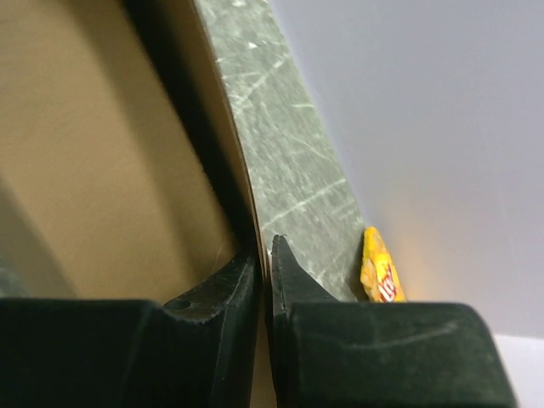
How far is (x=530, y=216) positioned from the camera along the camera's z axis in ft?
1.683

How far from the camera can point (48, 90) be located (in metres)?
0.116

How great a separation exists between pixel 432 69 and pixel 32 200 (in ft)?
1.685

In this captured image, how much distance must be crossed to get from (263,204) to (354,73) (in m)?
0.271

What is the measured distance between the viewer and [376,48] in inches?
19.71

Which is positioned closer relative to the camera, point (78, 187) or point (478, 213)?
point (78, 187)

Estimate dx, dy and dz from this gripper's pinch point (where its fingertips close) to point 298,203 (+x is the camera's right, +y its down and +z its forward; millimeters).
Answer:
(37, -17, 359)

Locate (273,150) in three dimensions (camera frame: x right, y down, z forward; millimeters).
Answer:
(-7, -75, 481)

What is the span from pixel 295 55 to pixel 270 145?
18.9 cm

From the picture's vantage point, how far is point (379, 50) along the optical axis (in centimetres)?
50.0

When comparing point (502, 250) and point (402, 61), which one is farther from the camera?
point (502, 250)

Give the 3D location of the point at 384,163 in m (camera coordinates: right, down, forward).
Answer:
(0.190, -0.069, 0.595)

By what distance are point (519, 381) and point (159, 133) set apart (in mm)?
685

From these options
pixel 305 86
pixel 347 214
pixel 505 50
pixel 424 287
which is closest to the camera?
pixel 505 50

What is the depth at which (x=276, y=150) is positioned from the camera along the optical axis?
486mm

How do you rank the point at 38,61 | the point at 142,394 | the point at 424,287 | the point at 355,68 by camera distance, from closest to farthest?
the point at 142,394 → the point at 38,61 → the point at 355,68 → the point at 424,287

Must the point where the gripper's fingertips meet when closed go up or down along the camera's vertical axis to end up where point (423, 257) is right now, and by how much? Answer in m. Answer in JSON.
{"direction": "down", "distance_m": 0.090}

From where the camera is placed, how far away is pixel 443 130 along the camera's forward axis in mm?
514

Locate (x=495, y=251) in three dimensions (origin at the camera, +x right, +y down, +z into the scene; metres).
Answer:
(0.374, 0.084, 0.569)

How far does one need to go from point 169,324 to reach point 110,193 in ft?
0.320

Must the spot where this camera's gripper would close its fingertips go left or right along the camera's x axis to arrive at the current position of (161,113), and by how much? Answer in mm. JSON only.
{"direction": "left", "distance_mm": 41}

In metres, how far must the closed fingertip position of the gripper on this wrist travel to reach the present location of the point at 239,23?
0.418

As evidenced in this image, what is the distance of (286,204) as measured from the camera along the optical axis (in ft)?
1.589

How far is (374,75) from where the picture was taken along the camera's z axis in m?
0.523

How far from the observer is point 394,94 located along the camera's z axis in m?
0.524

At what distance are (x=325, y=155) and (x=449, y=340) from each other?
56.9 cm
